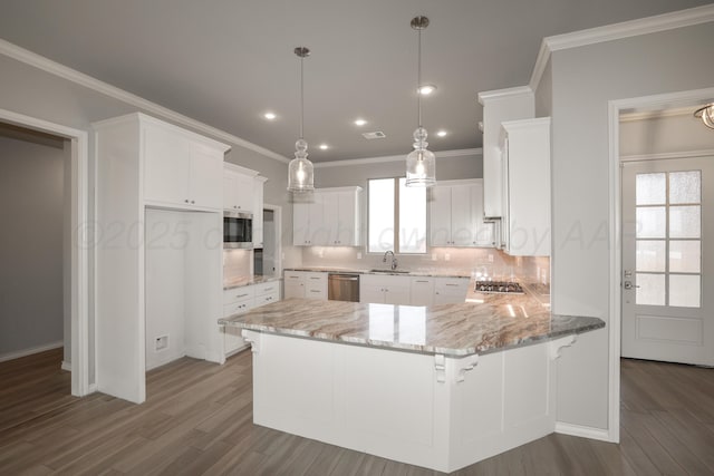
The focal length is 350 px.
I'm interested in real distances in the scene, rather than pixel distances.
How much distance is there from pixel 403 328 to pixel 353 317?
1.42ft

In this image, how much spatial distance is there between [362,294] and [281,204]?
2.16 meters

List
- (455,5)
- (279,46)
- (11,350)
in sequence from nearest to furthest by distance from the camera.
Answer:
1. (455,5)
2. (279,46)
3. (11,350)

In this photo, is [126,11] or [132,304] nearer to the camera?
[126,11]

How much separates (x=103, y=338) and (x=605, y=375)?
165 inches

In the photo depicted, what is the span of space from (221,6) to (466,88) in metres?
2.25

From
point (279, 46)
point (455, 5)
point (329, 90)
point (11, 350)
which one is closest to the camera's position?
point (455, 5)

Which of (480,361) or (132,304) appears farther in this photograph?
(132,304)

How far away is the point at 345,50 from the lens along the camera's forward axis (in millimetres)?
2709

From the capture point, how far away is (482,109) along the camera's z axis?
3.93m

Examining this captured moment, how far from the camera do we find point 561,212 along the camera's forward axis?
2.54 m

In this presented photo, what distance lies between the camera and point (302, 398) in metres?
2.48

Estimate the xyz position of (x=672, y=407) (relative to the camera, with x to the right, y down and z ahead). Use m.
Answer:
(2.67, 1.44, 2.95)

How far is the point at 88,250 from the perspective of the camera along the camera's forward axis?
10.6 feet

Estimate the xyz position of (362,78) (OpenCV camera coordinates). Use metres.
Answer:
(0.05, -1.46, 3.17)

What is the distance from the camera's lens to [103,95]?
130 inches

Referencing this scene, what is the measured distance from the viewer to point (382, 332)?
206cm

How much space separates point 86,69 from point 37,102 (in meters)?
0.47

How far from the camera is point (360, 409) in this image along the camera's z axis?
231 centimetres

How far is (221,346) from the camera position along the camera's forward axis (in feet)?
13.5

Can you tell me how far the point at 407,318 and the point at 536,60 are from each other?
234 centimetres

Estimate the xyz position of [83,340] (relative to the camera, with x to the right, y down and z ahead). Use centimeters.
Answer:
(-251, 94, 319)

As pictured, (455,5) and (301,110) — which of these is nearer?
(455,5)
